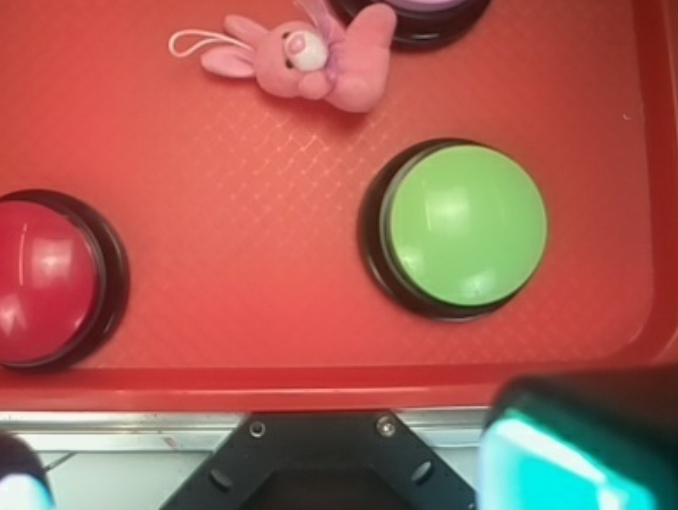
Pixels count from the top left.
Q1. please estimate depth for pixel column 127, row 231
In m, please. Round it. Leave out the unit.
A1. 0.27

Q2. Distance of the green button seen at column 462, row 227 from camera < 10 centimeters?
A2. no

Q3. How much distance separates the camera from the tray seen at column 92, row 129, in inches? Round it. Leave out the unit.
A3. 11

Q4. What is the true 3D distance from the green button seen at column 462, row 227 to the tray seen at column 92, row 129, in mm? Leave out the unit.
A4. 183

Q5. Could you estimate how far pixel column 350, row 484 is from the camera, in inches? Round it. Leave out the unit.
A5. 10

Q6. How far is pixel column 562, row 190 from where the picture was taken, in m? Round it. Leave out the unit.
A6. 0.30

